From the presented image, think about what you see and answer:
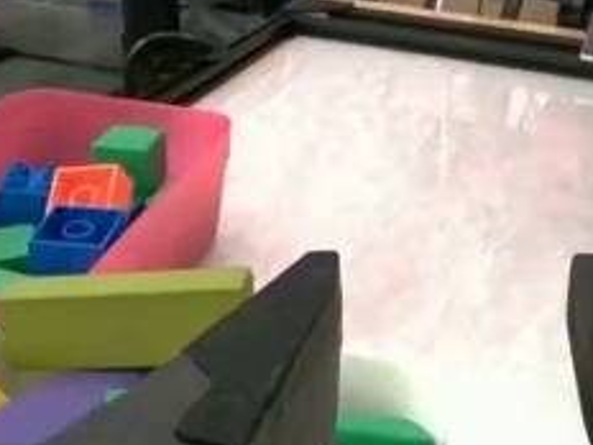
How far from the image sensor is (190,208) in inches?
15.60

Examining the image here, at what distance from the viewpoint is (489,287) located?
1.314ft

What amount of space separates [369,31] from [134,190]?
370 millimetres

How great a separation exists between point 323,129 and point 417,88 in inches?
4.34

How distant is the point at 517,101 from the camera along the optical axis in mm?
614

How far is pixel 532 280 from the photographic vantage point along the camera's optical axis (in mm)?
407

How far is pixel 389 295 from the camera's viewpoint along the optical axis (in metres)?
0.40

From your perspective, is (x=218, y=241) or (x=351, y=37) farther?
(x=351, y=37)

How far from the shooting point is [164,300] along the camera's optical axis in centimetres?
24.0

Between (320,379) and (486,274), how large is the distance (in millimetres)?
337

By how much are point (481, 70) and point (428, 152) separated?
0.18 m

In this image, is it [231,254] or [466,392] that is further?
[231,254]

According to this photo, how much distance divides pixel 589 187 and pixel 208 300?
0.33m

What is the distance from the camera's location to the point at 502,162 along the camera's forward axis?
20.52 inches

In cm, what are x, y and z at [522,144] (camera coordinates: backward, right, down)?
(-54.6, 15.3, -5.3)

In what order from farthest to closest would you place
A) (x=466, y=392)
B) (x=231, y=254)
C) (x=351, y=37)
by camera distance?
(x=351, y=37)
(x=231, y=254)
(x=466, y=392)

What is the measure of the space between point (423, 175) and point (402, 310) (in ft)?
0.45

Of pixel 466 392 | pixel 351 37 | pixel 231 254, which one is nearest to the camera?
pixel 466 392

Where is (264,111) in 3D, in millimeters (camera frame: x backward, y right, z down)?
(-588, -21, -80)

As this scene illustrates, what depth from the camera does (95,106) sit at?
46.7 cm

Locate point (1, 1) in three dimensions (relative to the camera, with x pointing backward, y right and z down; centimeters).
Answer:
(-344.8, -121.3, -91.7)

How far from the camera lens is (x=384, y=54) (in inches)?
28.00
